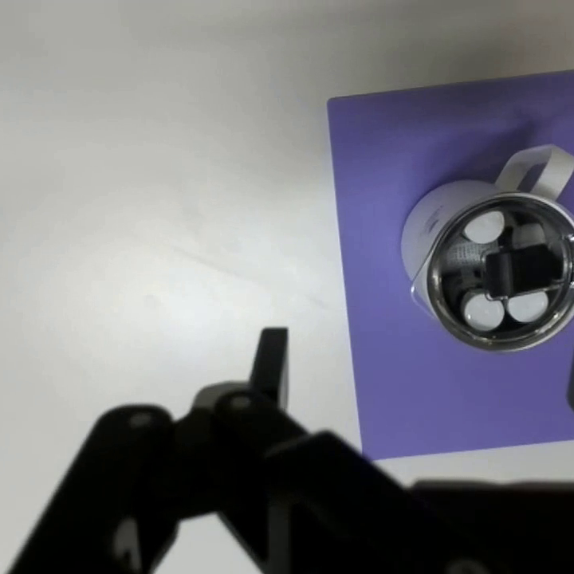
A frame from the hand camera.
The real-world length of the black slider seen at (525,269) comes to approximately 1.6 inches.
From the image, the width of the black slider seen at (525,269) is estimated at 0.9 inches.
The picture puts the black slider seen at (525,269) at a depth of 12.3 inches.
